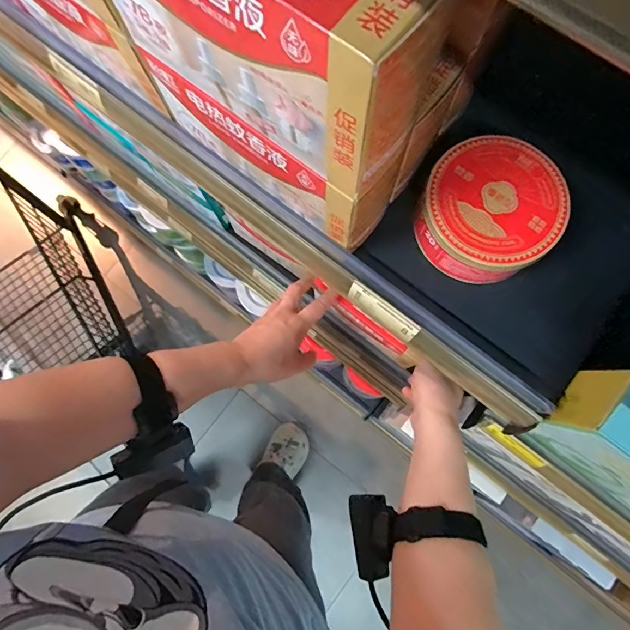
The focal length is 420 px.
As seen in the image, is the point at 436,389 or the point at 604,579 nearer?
the point at 436,389

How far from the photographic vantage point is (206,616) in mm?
309

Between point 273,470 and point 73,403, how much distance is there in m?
0.902

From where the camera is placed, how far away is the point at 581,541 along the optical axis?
708 mm

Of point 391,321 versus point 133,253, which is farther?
point 133,253

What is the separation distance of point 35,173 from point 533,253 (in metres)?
1.881

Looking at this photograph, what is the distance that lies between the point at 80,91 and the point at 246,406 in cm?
109.7

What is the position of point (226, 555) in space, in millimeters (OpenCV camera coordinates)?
(-90, 246, 429)

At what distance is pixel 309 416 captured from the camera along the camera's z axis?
4.318ft

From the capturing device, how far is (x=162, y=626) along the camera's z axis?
296mm

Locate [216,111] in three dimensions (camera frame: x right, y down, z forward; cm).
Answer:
(-6.4, -13.2, 27.2)

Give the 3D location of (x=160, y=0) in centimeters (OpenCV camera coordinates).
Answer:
(-7.4, -15.1, 20.1)

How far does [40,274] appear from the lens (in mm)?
1204

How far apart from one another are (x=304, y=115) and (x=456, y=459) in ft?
1.063

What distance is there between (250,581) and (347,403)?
867 millimetres

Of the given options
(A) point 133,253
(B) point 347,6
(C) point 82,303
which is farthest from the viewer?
(A) point 133,253

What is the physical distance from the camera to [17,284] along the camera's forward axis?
120.9 centimetres

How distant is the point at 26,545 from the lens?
30.5cm

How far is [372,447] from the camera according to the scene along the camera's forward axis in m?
1.252

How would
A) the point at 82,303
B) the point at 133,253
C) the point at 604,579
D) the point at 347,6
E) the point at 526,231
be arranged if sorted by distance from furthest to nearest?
the point at 133,253
the point at 82,303
the point at 604,579
the point at 526,231
the point at 347,6

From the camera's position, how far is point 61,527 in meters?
0.346

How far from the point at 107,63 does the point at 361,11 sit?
0.282 metres

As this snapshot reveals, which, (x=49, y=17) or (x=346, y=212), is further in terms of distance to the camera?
(x=49, y=17)
